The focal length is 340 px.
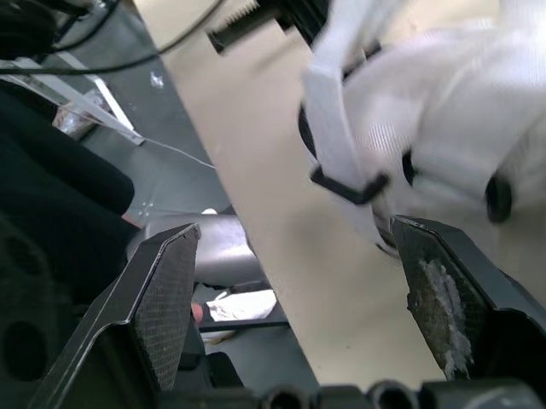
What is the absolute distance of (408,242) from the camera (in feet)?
0.297

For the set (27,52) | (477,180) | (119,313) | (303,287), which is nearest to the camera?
(119,313)

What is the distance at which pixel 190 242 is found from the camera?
0.102 meters

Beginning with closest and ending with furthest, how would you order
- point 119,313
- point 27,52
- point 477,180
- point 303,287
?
point 119,313
point 477,180
point 303,287
point 27,52

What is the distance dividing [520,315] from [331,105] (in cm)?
7.1

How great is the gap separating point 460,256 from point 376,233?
0.055 meters

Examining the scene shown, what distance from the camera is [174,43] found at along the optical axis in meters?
0.300

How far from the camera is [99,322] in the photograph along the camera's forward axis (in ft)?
0.196

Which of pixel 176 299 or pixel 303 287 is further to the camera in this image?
pixel 303 287

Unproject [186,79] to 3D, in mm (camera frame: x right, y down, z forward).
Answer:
(-75, -109, 282)

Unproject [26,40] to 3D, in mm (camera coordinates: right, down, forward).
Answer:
(-192, -129, 252)

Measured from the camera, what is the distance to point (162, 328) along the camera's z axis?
0.072 m

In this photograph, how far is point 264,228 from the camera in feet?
0.635

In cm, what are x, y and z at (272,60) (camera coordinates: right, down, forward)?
(-0.1, -10.8, 24.3)

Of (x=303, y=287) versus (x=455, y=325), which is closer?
(x=455, y=325)

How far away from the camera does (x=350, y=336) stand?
5.87 inches

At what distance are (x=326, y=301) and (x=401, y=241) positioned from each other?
0.246ft

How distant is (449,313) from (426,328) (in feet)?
0.043

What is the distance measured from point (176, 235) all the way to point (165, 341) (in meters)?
0.028

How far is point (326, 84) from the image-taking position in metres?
0.097

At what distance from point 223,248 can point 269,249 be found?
0.233 metres

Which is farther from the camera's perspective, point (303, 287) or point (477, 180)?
point (303, 287)

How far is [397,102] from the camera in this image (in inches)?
4.11
